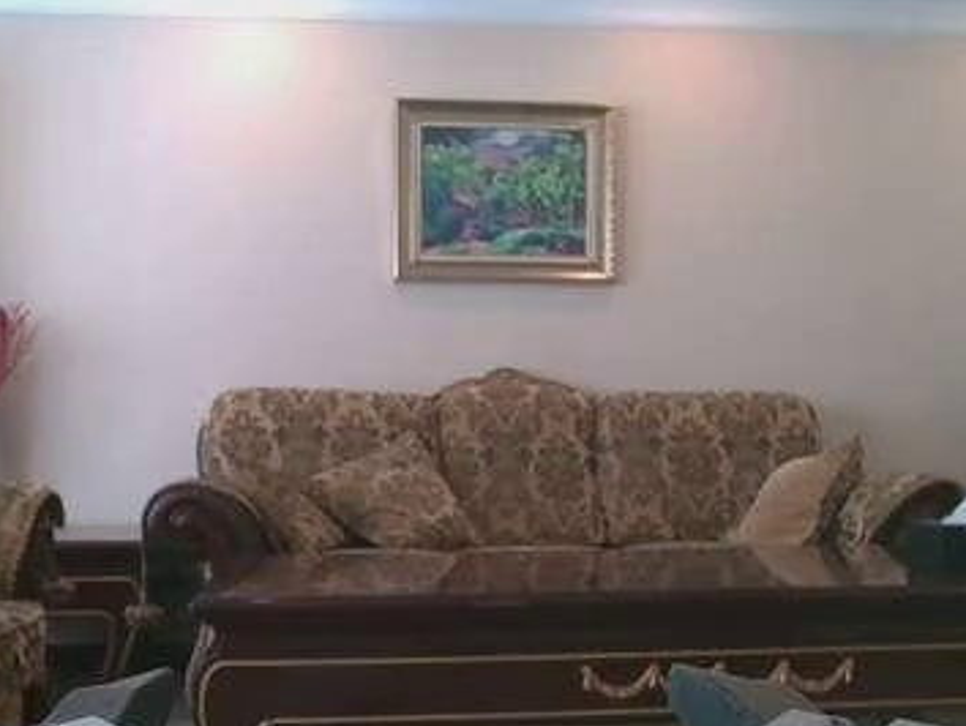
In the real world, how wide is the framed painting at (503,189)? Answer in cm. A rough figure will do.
81 centimeters.

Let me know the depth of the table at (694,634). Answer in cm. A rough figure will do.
175 centimeters.

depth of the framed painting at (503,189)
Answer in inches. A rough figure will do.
153 inches.

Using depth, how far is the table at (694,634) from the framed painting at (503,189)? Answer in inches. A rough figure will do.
97 inches.

